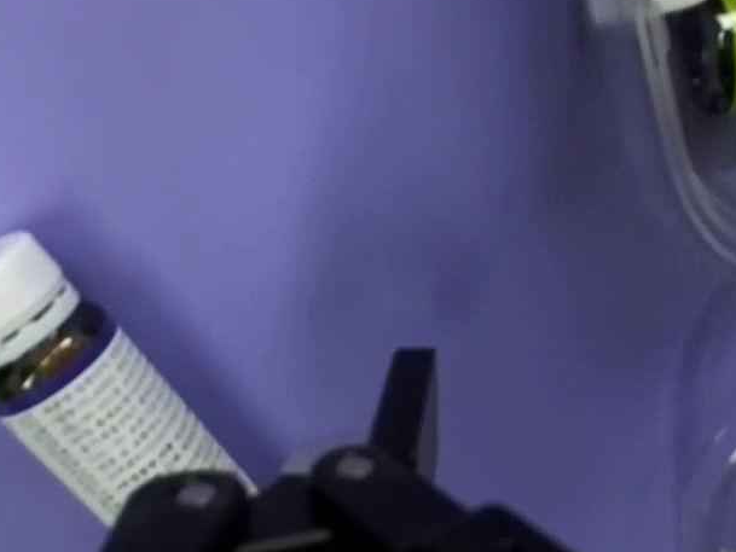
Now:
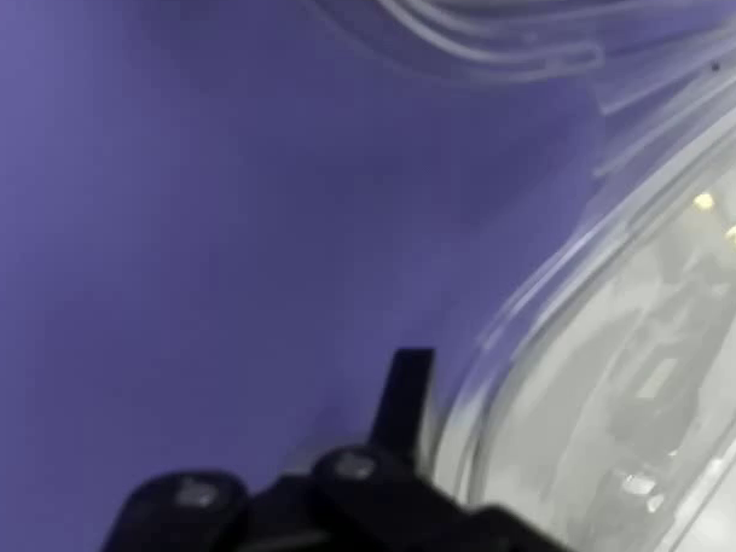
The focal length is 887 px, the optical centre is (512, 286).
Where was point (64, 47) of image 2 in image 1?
[496, 229]
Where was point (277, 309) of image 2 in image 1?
[637, 396]
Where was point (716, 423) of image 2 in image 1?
out of view
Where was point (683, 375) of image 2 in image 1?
out of view
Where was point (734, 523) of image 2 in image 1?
out of view
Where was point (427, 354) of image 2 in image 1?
on the gripper
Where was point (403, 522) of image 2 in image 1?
on the gripper
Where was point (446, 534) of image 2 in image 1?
on the gripper
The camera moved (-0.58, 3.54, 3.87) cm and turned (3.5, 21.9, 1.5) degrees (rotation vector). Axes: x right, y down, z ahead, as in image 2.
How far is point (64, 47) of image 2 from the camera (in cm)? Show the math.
Same point in image 1: (496, 229)
Lens distortion: small
Without the rotation = (496, 229) rotated by (-3.5, -21.9, -1.5) degrees = (136, 287)
Disparity in y = 287 - 47 = 240 px
Pixels from centre = 287 - 286 = 1 px
Depth = (focal length * move down - pixels from centre * move ahead) / disparity = (887 * 3.54 - 1 * 3.87) / 240 = (3139.98 - 3.87) / 240 = 3136.11 / 240 = 13.1 cm
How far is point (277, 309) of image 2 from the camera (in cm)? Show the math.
Same point in image 1: (637, 396)
Lens distortion: small
Without the rotation = (637, 396) rotated by (-3.5, -21.9, -1.5) degrees = (296, 456)
Disparity in y = 456 - 309 = 147 px
Pixels from centre = 456 - 286 = 170 px
Depth = (focal length * move down - pixels from centre * move ahead) / disparity = (887 * 3.54 - 170 * 3.87) / 147 = (3139.98 - 657.9) / 147 = 2482.08 / 147 = 16.9 cm
